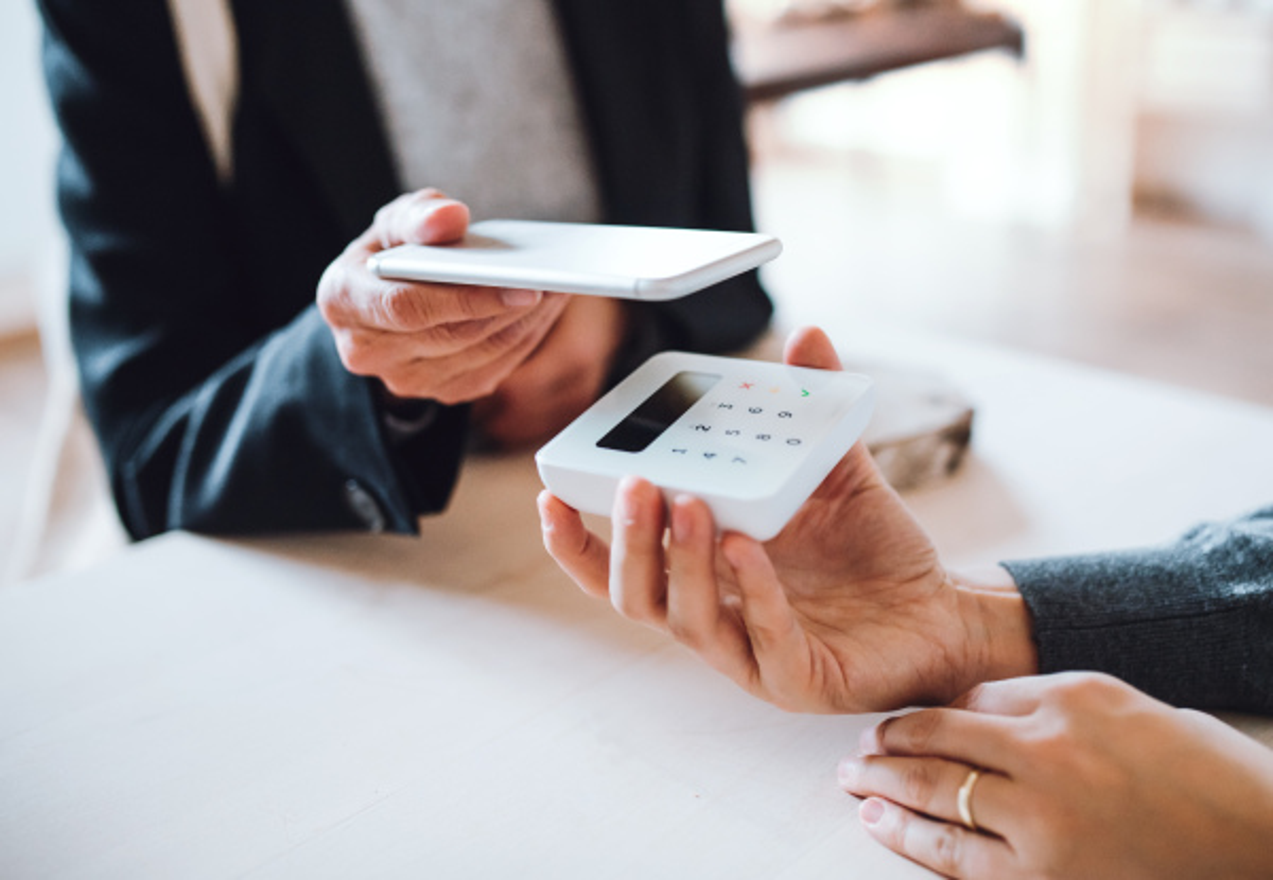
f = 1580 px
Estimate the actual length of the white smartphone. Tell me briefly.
Based on the photo, the length of the white smartphone is estimated at 142 mm.

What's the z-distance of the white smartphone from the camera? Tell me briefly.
The z-distance from the camera to the white smartphone is 544 mm.

